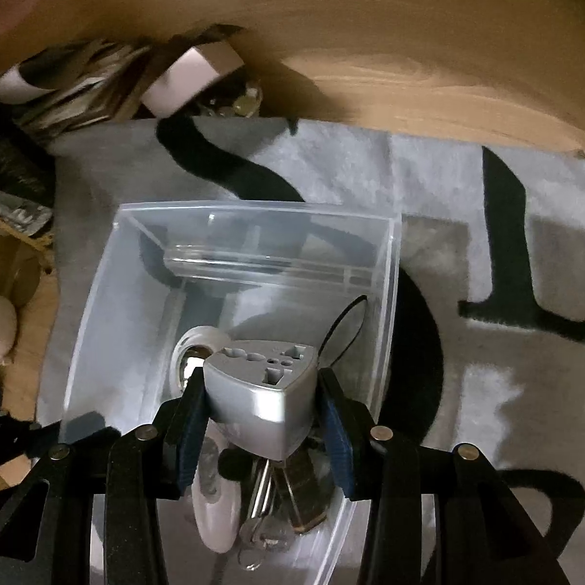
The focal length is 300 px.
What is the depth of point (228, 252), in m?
0.204
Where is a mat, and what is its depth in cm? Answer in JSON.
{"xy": [510, 254], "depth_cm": 16.7}
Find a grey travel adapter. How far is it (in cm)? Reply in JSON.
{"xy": [263, 394], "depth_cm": 9.1}
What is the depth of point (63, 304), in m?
0.256
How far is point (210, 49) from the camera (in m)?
0.169
